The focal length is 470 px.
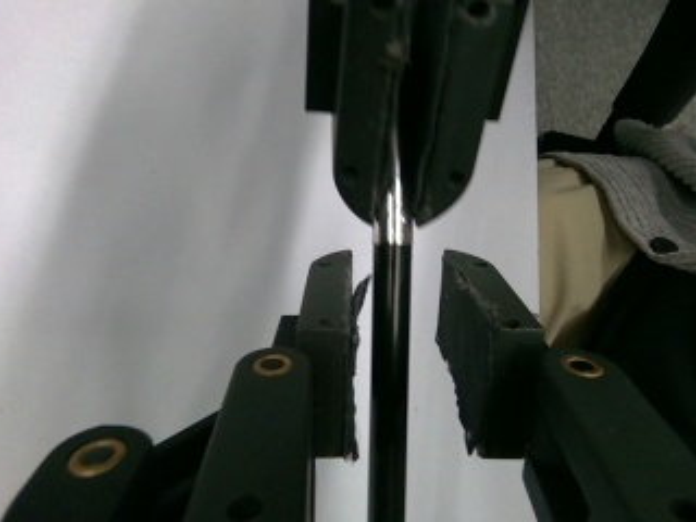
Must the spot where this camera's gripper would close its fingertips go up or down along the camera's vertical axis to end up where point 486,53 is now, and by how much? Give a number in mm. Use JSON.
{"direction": "up", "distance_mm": 34}

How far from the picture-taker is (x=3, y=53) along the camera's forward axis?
0.196 m

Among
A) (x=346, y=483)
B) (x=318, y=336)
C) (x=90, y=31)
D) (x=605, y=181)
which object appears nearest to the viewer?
(x=318, y=336)

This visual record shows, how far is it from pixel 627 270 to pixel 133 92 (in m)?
0.288

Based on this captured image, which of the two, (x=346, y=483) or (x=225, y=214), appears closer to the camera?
(x=346, y=483)

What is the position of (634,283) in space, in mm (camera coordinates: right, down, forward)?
(173, 14, 282)

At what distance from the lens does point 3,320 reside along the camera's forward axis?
0.164m

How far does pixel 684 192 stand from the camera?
1.002 ft

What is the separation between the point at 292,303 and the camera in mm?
174

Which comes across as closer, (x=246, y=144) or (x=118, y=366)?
(x=118, y=366)

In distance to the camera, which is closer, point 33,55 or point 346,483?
point 346,483

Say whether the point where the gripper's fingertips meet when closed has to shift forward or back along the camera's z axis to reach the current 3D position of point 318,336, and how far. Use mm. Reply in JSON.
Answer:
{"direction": "back", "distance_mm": 40}

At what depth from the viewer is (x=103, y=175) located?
183 millimetres

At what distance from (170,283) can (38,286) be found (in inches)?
1.80

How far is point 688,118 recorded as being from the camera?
3.001 ft

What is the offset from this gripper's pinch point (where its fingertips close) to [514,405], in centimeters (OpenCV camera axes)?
(1.5, 1.6, -3.9)

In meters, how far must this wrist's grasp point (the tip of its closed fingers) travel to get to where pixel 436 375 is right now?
0.069

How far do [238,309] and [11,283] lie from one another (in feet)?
0.262

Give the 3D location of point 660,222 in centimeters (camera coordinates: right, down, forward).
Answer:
(19.4, -2.4, 28.9)

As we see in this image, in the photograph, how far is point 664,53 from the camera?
0.389 metres

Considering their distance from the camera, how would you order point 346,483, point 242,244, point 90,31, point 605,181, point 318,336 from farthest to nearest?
point 605,181, point 90,31, point 242,244, point 346,483, point 318,336

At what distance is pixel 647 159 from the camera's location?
0.333 metres

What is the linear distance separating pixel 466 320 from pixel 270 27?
0.590ft

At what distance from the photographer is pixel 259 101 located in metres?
0.199

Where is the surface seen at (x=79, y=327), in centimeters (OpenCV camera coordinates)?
(-9.3, 2.3, 16.5)

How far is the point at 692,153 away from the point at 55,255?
35.8cm

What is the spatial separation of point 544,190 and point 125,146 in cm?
24.4
